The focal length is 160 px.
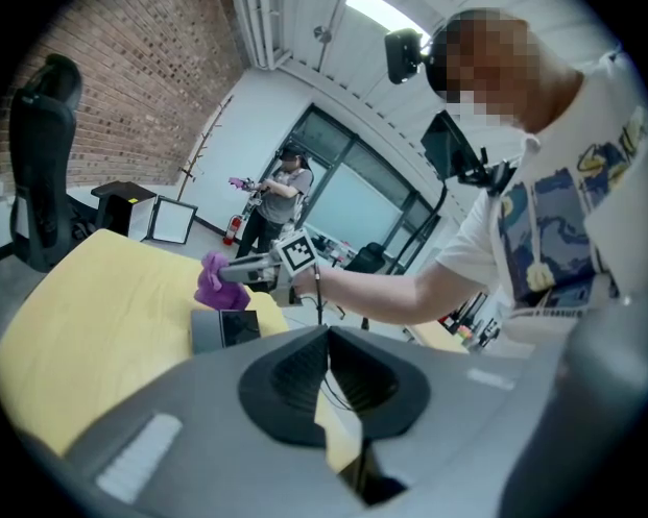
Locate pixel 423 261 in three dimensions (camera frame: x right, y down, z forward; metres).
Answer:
(2.050, 0.054, 2.956)

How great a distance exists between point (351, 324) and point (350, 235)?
4.968ft

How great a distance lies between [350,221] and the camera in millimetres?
2675

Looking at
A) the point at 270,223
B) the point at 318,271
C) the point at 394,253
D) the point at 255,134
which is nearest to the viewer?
the point at 318,271

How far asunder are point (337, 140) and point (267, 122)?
3.668ft

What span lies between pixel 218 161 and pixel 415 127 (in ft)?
9.07

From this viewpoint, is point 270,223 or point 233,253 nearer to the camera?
point 270,223

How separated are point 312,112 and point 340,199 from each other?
1.53m

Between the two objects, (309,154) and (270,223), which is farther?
(309,154)

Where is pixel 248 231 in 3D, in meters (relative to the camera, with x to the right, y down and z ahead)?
(-0.780, -0.279, 1.535)

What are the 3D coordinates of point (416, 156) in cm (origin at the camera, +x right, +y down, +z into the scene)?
(149.9, -164.2, 204.6)

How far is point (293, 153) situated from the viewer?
1.21m

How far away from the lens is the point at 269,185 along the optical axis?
121.9cm

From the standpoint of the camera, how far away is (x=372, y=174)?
2474 millimetres

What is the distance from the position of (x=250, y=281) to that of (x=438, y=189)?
3258mm

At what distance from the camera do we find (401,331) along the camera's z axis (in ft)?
7.89

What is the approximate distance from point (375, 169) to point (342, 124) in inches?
36.69

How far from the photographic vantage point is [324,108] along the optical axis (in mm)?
1868

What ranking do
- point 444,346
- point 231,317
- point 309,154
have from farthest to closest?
point 309,154 → point 444,346 → point 231,317

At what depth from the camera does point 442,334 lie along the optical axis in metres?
1.17

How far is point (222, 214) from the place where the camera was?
80.15 inches

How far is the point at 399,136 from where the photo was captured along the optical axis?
1.89 meters

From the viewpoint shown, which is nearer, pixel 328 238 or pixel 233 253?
pixel 233 253
